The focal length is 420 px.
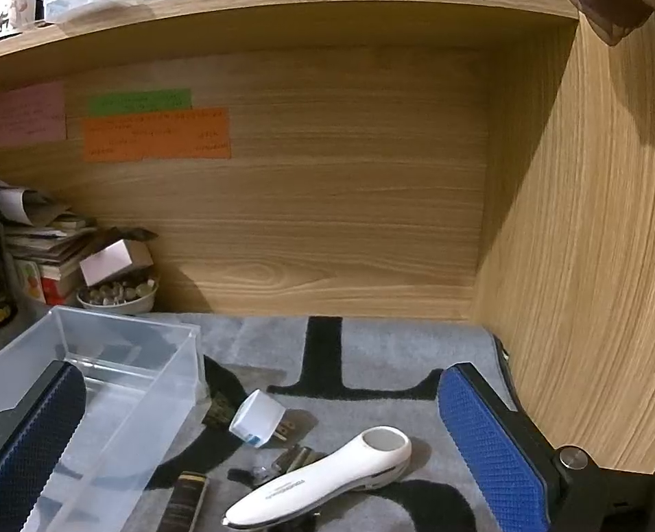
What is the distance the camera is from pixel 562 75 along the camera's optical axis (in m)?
0.284

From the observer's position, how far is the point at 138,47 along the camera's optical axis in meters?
0.351

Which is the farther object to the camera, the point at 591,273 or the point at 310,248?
the point at 310,248

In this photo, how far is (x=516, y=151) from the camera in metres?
0.398

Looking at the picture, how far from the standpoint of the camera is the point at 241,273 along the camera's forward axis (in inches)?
21.72

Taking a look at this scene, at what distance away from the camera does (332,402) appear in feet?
1.270

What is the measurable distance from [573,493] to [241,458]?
29.9 centimetres

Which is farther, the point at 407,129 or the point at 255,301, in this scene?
the point at 255,301

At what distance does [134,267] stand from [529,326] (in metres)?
0.460

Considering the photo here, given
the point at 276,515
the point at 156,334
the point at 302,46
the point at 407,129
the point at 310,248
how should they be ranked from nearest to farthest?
1. the point at 276,515
2. the point at 156,334
3. the point at 302,46
4. the point at 407,129
5. the point at 310,248

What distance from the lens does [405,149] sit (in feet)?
1.609

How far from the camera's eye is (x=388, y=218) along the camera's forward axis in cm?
52.2

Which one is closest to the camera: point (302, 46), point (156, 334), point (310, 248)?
point (156, 334)

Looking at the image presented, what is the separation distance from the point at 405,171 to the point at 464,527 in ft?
1.274

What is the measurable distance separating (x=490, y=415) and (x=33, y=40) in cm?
38.5

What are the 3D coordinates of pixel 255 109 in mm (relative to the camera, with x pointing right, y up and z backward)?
(-82, 187, -477)

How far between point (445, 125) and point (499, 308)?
22.1cm

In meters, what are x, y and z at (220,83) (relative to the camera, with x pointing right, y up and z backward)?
(-0.123, 0.220, -0.465)

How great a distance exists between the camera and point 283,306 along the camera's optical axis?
565 millimetres

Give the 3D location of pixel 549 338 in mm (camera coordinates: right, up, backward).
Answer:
(194, -62, -329)

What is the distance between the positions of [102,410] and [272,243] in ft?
0.959

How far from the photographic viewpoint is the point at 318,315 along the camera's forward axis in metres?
0.525

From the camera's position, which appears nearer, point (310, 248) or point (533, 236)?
point (533, 236)
